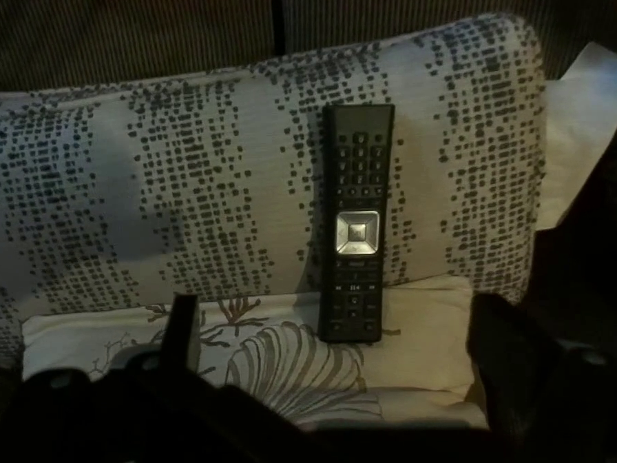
Can I get the width of the remote control? Report lengths in centimetres. Return JSON. Answer: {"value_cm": 4.7}
Please tell me the depth of the speckled cushion as seen from the camera. Report lengths in centimetres. Return JSON. Answer: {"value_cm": 39.9}
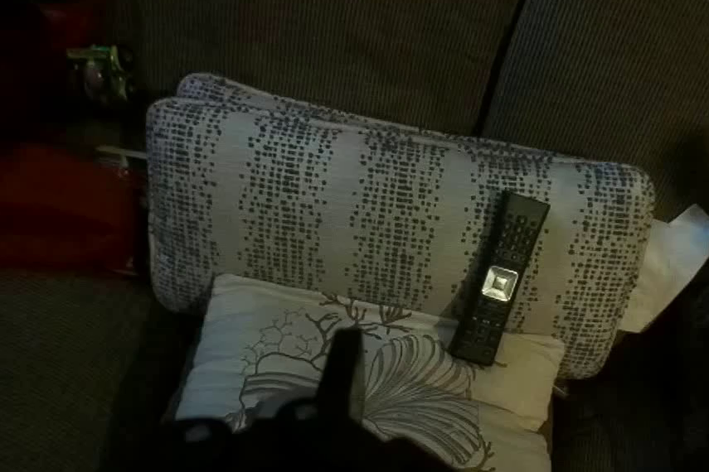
Please tell me the depth of the remote control as seen from the camera. Report lengths in centimetres. Return JSON. Answer: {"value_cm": 65.2}
